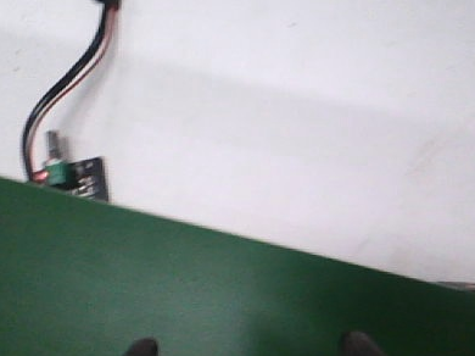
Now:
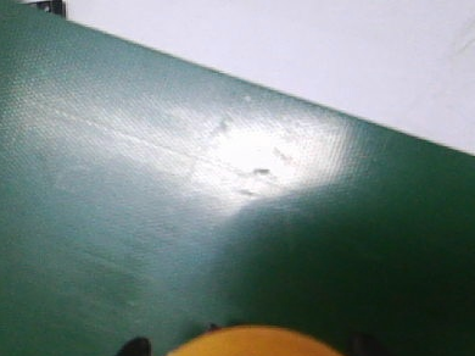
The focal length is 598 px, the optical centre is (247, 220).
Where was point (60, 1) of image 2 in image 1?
[98, 159]
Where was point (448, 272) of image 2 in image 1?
out of view
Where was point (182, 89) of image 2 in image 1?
[200, 248]
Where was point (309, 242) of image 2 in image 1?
[304, 354]
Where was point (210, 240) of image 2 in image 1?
out of view
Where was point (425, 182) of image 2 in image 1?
[384, 303]
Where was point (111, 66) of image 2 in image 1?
[148, 235]
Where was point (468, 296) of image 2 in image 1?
out of view
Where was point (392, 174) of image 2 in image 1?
[359, 299]
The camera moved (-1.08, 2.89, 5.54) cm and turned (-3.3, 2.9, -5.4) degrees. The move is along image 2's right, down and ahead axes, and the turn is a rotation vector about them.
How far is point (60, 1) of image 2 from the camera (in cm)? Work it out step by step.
In image 1: (98, 159)
Lens distortion: small
Corrected for the turn = (98, 159) rotated by (3.3, -2.9, 5.4) degrees = (72, 107)
Shift in y = 107 - 1 = 106 px
Pixels from centre = 107 - 220 = -113 px
Depth = (focal length * move down - pixels from centre * move ahead) / shift = (598 * 2.89 - (-113) * 5.54) / 106 = (1728.22 - (-626.02)) / 106 = 2354.24 / 106 = 22.2 cm
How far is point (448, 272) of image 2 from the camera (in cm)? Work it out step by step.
In image 1: out of view, so can't triangulate
Depth by eye: about 14.6 cm
